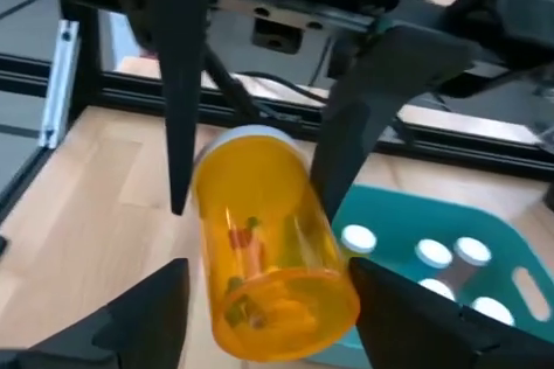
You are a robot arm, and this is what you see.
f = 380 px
[request] To swap the bottle at pixel (282, 293) and the white cap at pixel (433, 252), which way should someone at the camera slide the white cap at pixel (433, 252), right or left?
[reply] Left.
[request] Tapping the bottle at pixel (282, 293) on its right side as the camera sees it: will that move the bottle at pixel (282, 293) away from the white cap at pixel (433, 252)?
[reply] Yes.
[request] Would the white cap at pixel (433, 252) lead if the white cap at pixel (433, 252) and the bottle at pixel (282, 293) got reeled in toward the camera together?
[reply] No.
